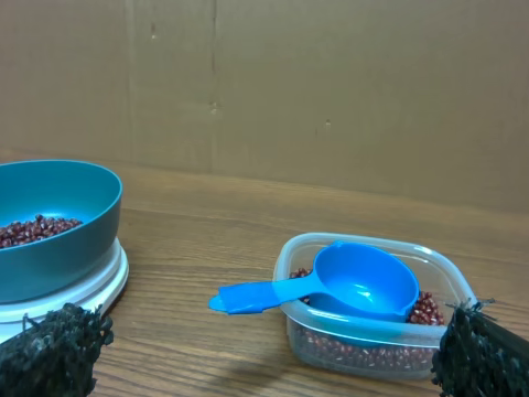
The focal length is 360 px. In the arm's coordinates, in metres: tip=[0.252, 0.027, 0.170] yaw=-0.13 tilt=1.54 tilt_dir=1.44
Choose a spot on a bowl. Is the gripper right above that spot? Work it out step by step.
Bowl: at (19, 226)
Where the gripper would land: below the image
Error right in the image: about -0.233 m
Error up in the image: about 0.213 m
Image right, in the arm's axes = (cos(yaw), sin(yaw)) = (cos(-0.13), sin(-0.13)) = (0.992, -0.130)
Image up, in the arm's axes = (-sin(yaw), cos(yaw)) = (0.130, 0.992)
Move = error right * image right + error up * image up = -0.233 * (0.992, -0.130) + 0.213 * (0.130, 0.992) = (-0.203, 0.242) m
New position = tip + move = (0.252, 0.027) + (-0.203, 0.242) = (0.049, 0.269) m
Length of the move = sqrt((-0.203)^2 + 0.242^2) = 0.316 m
Lined up (within 0.02 m)? 0.316 >= 0.02, so no
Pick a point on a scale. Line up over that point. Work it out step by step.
Scale: at (89, 290)
Where the gripper would land: below the image
Error right in the image: about -0.149 m
Error up in the image: about 0.166 m
Image right, in the arm's axes = (cos(yaw), sin(yaw)) = (cos(-0.13), sin(-0.13)) = (0.992, -0.130)
Image up, in the arm's axes = (-sin(yaw), cos(yaw)) = (0.130, 0.992)
Move = error right * image right + error up * image up = -0.149 * (0.992, -0.130) + 0.166 * (0.130, 0.992) = (-0.126, 0.184) m
New position = tip + move = (0.252, 0.027) + (-0.126, 0.184) = (0.126, 0.211) m
Length of the move = sqrt((-0.126)^2 + 0.184^2) = 0.223 m
Lined up already (within 0.02 m)? 0.223 >= 0.02, so no
